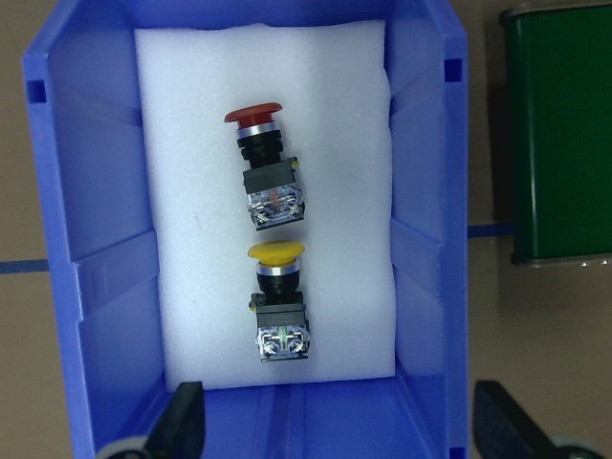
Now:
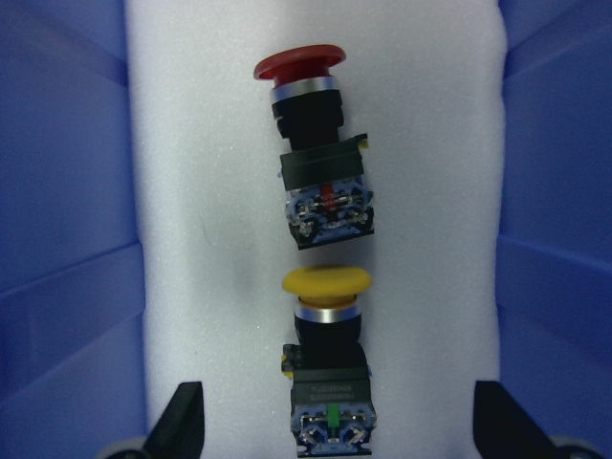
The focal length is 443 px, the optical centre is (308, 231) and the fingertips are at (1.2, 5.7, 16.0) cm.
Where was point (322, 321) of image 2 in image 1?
[274, 275]
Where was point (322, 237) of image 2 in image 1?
[271, 222]
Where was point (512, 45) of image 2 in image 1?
[393, 93]
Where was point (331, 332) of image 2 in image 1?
[279, 281]
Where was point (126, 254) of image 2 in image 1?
[146, 237]
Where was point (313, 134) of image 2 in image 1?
[263, 157]
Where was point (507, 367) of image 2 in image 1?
[398, 304]
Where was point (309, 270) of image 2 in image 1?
[265, 243]
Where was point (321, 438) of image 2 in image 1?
[276, 349]
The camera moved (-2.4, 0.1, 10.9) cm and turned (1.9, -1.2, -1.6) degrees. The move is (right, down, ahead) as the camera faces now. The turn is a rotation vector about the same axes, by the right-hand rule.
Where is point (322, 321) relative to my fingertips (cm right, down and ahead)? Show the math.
Match in image 1: (274, 275)
Lens distortion: small
Corrected for the turn = (274, 275) rotated by (-1.9, 1.2, 1.6) degrees = (282, 289)
Disparity in x = 282 - 322 = -40 px
Pixels from centre = 282 - 308 = -26 px
Depth = (focal length * move right - pixels from centre * move ahead) / disparity = (443 * (-2.4) - (-26) * 10.9) / (-40) = (-1063.2 - (-283.4)) / (-40) = -779.8 / (-40) = 19.5 cm
Right of the camera = (x - centre x) * depth / focal length = (322 - 308) * 19.5 / 443 = 0.6 cm
Down from the camera = (y - centre y) * depth / focal length = (321 - 231) * 19.5 / 443 = 4.0 cm
From the fingertips = (right, down, depth) - fingertips = (0.6, 4.0, 19.5) - (1.2, 5.7, 16.0) = (-0.6, -1.7, 3.5) cm
Between the fingers? no
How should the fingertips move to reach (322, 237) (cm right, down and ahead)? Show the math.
Match in image 1: (271, 222)
Lens distortion: small
Corrected for the turn = (271, 222) rotated by (-1.9, 1.2, 1.6) degrees = (280, 236)
Disparity in x = 280 - 322 = -42 px
Pixels from centre = 280 - 308 = -28 px
Depth = (focal length * move right - pixels from centre * move ahead) / disparity = (443 * (-2.4) - (-28) * 10.9) / (-42) = (-1063.2 - (-305.2)) / (-42) = -758 / (-42) = 18.0 cm
Right of the camera = (x - centre x) * depth / focal length = (322 - 308) * 18.0 / 443 = 0.6 cm
Down from the camera = (y - centre y) * depth / focal length = (237 - 231) * 18.0 / 443 = 0.2 cm
From the fingertips = (right, down, depth) - fingertips = (0.6, 0.2, 18.0) - (1.2, 5.7, 16.0) = (-0.6, -5.5, 2.0) cm
Between the fingers? no
